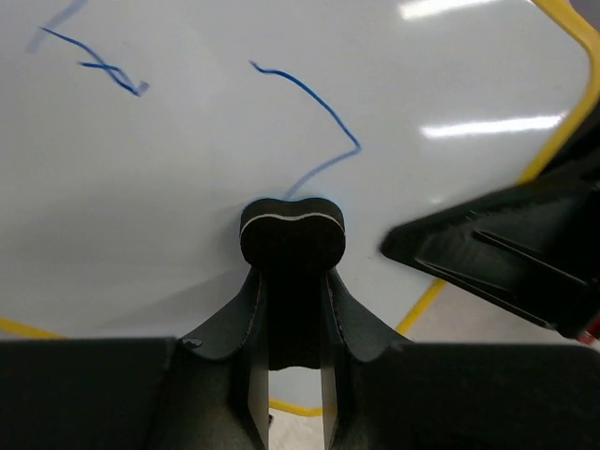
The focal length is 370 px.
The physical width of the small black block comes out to 1 in.
